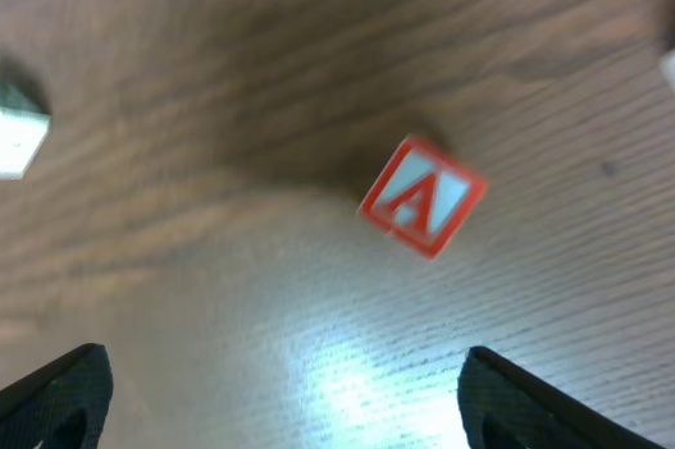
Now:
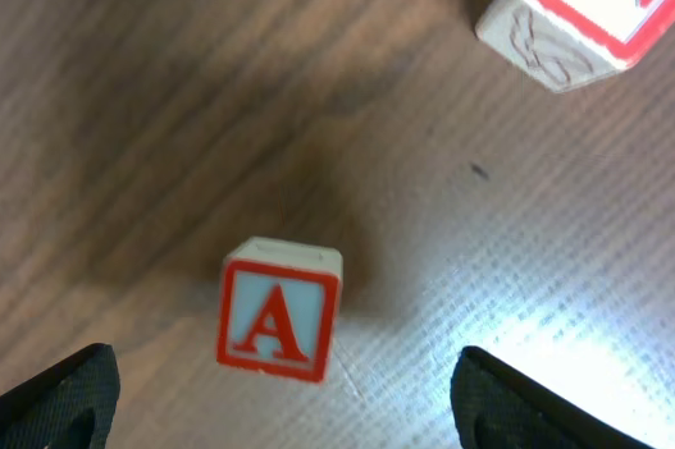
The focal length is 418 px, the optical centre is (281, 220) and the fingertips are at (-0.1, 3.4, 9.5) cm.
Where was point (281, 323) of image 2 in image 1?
[425, 201]
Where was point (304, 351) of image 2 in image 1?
[431, 230]
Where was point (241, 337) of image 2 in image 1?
[389, 199]
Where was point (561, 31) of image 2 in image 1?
out of view
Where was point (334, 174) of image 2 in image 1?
[492, 121]
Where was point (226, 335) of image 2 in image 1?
[379, 193]
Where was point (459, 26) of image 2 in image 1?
[650, 48]
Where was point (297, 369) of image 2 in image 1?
[419, 241]
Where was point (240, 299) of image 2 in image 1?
[402, 171]
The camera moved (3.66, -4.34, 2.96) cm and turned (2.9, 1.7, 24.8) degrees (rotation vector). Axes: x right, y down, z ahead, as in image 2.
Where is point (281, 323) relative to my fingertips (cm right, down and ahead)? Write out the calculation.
Same point in image 1: (425, 201)
Lens distortion: small
With the camera's turn undone = (425, 201) rotated by (-2.9, -1.7, -24.8) degrees = (395, 166)
Parallax in y = 166 - 323 = -157 px
Pixels from centre = 166 - 220 = -54 px
Depth = (focal length * move down - pixels from centre * move ahead) / parallax = (418 * (-4.34) - (-54) * 2.96) / (-157) = (-1814.12 - (-159.84)) / (-157) = -1654.28 / (-157) = 10.5 cm
Right of the camera = (x - centre x) * depth / focal length = (281 - 281) * 10.5 / 418 = 0.0 cm
Down from the camera = (y - centre y) * depth / focal length = (323 - 220) * 10.5 / 418 = 2.6 cm
From the fingertips = (right, down, depth) - fingertips = (0.0, 2.6, 10.5) - (-0.1, 3.4, 9.5) = (0.1, -0.8, 1.0) cm
Between the fingers? maybe
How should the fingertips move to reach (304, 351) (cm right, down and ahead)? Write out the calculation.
Same point in image 1: (431, 230)
Lens distortion: small
With the camera's turn undone = (431, 230) rotated by (-2.9, -1.7, -24.8) degrees = (412, 190)
Parallax in y = 190 - 351 = -161 px
Pixels from centre = 190 - 220 = -30 px
Depth = (focal length * move down - pixels from centre * move ahead) / parallax = (418 * (-4.34) - (-30) * 2.96) / (-161) = (-1814.12 - (-88.8)) / (-161) = -1725.32 / (-161) = 10.7 cm
Right of the camera = (x - centre x) * depth / focal length = (304 - 281) * 10.7 / 418 = 0.6 cm
Down from the camera = (y - centre y) * depth / focal length = (351 - 220) * 10.7 / 418 = 3.4 cm
From the fingertips = (right, down, depth) - fingertips = (0.6, 3.4, 10.7) - (-0.1, 3.4, 9.5) = (0.7, 0.0, 1.2) cm
Between the fingers? maybe
